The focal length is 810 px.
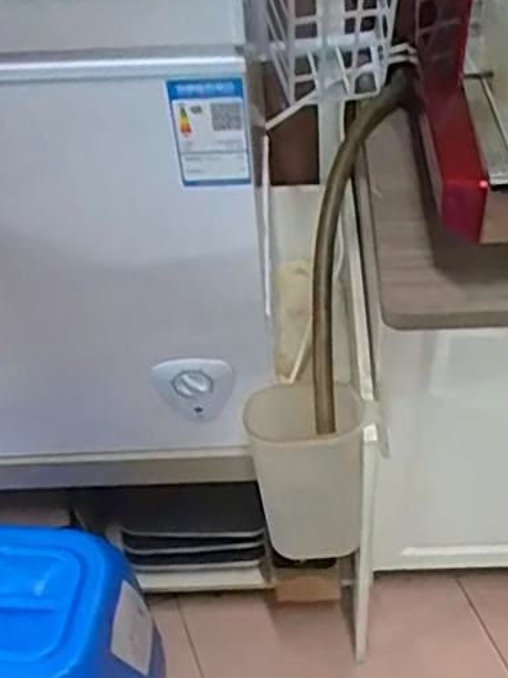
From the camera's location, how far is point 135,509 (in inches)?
50.06

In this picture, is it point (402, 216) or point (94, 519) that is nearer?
point (402, 216)

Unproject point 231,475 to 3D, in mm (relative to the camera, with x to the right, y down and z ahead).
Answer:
(-30, 186, 1101)

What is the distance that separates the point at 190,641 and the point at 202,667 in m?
0.050

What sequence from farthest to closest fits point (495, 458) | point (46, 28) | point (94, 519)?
point (94, 519)
point (495, 458)
point (46, 28)

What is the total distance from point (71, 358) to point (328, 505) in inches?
14.17

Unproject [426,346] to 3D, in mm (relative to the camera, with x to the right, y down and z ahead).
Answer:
(207, 9, 969)

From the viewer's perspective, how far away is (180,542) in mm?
1318

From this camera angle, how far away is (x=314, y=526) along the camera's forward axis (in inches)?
40.55

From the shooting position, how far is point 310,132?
1.214m

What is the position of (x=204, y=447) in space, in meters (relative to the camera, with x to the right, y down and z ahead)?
(-0.063, 0.142, 1.062)

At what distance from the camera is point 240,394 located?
991mm

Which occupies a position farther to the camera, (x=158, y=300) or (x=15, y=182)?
(x=158, y=300)

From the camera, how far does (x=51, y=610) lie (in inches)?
42.36

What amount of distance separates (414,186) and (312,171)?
12.95 inches

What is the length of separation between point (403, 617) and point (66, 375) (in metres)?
0.772

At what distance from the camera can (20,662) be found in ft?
3.361

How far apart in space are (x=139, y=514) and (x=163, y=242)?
0.580m

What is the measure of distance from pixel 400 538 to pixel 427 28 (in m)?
0.762

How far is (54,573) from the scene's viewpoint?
1.106 metres

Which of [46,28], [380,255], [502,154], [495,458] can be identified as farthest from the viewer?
[495,458]

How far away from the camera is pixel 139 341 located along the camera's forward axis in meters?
0.949
